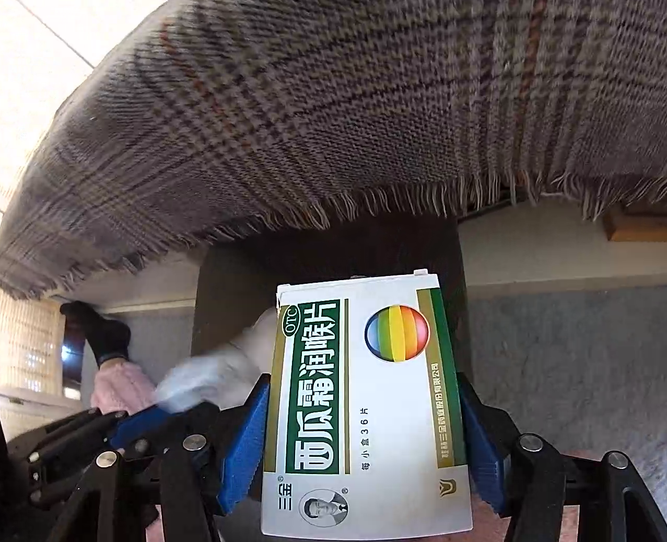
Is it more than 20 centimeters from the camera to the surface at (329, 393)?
No

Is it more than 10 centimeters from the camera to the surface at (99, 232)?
Yes

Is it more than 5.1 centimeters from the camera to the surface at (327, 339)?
Yes

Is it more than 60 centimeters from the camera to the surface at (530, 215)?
No

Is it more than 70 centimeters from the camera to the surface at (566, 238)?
No

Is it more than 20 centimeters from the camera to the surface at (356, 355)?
No

